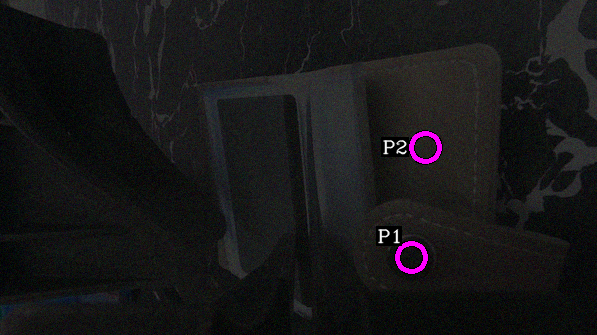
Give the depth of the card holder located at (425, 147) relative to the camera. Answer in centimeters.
10.9 centimetres.
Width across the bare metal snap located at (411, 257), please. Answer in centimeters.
1.2 centimetres.
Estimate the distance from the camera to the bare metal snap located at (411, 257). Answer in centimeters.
9.5 centimetres.
